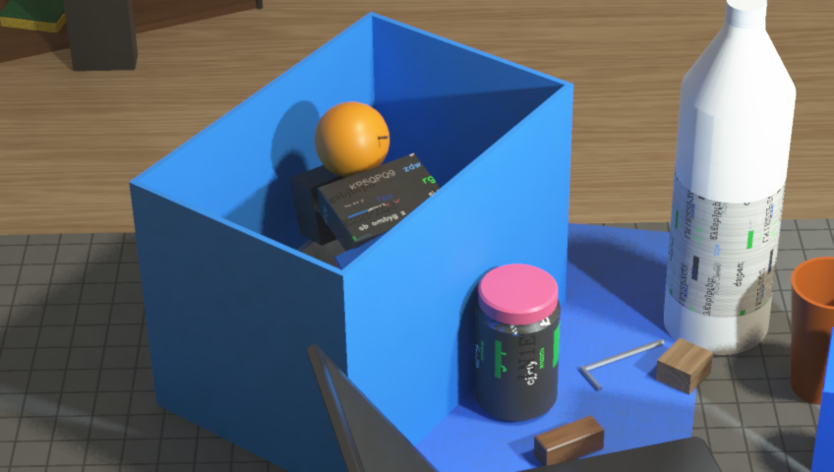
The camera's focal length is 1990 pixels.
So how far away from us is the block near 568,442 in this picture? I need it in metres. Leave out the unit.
1.54
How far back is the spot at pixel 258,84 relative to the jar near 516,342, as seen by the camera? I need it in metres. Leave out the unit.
1.80
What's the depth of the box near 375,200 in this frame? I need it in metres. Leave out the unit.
1.55
